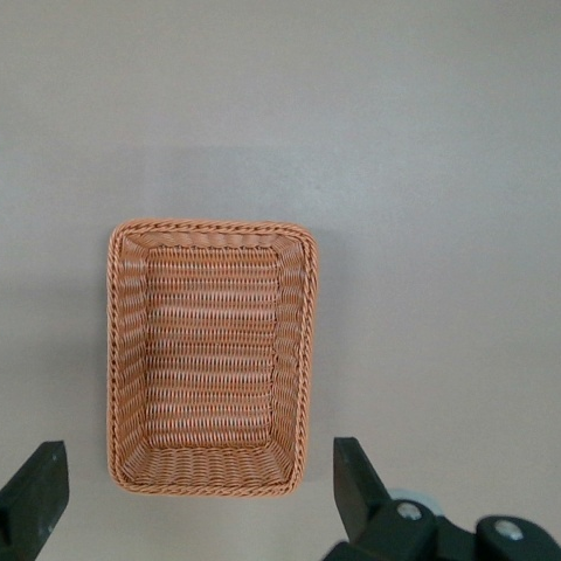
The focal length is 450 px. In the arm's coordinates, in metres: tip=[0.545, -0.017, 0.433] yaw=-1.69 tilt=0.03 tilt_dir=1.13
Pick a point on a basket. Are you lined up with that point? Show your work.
Basket: pixel (210, 298)
Where the gripper would land: (227, 293)
Error right in the image ≈ -0.021 m
Error up in the image ≈ -0.007 m
Image right, in the arm's axes = (cos(yaw), sin(yaw)) = (cos(-1.69), sin(-1.69)) = (-0.119, -0.993)
Image up, in the arm's axes = (-sin(yaw), cos(yaw)) = (0.993, -0.119)
Move = error right × image right + error up × image up = -0.021 × (-0.119, -0.993) + (-0.007) × (0.993, -0.119) = (-0.004, 0.022) m
New position = tip + move = (0.545, -0.017) + (-0.004, 0.022) = (0.541, 0.005) m
Length of the move = √((-0.004)² + 0.022²) = 0.022 m
Lined up (within 0.02 m)? 0.022 ≥ 0.02, so no
